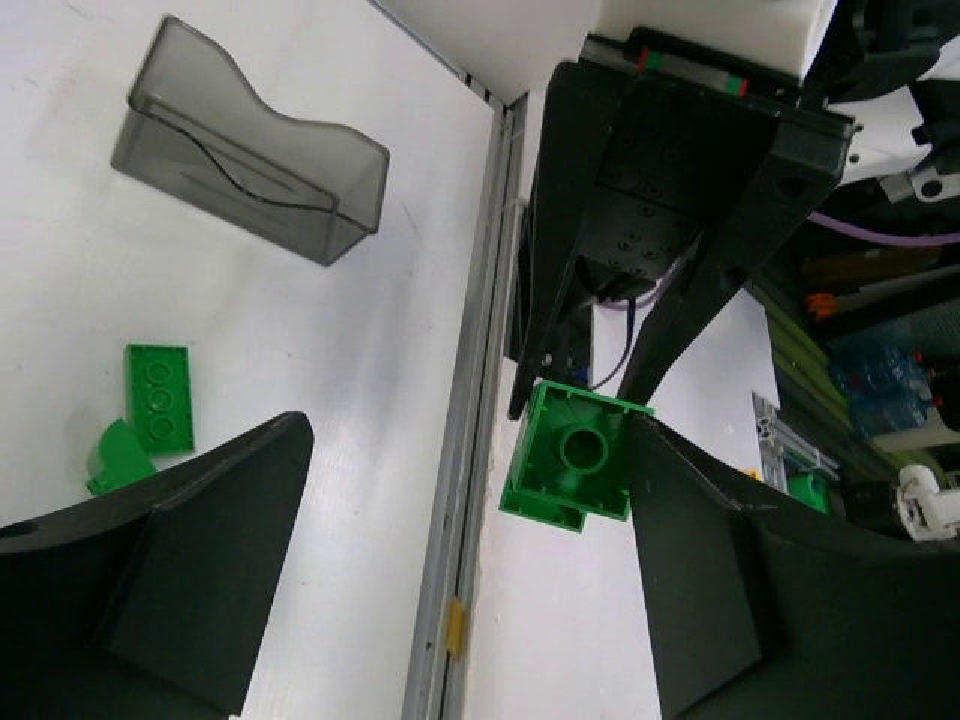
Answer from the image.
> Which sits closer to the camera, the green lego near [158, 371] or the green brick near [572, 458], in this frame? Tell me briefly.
I'd say the green brick.
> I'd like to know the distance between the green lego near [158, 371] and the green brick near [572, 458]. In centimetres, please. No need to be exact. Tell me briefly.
27 centimetres or so.
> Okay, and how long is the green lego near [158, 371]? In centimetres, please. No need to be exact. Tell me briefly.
Approximately 6 centimetres.
